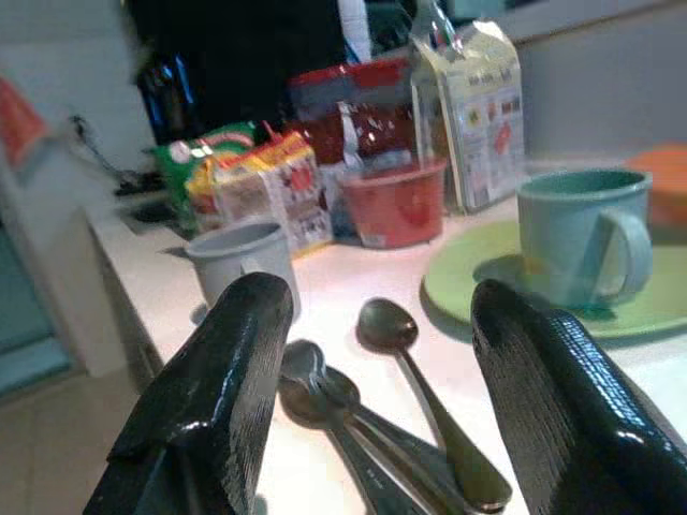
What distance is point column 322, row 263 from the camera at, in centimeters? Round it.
It's 50 centimeters away.

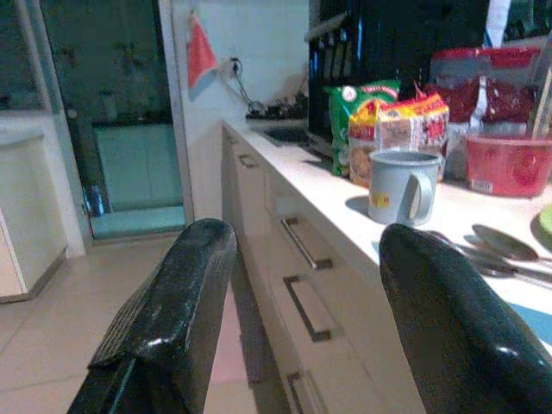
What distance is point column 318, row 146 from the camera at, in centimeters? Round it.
It's 85 centimeters away.

